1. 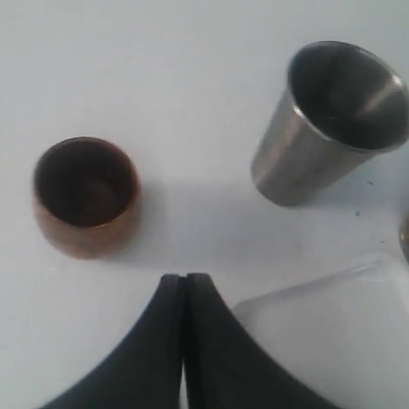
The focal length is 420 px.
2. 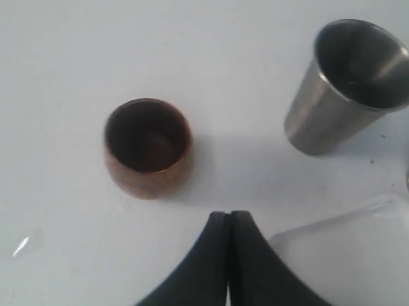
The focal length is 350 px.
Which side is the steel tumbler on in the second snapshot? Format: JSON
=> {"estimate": "right"}
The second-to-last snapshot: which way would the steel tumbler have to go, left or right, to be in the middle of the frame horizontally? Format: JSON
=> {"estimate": "left"}
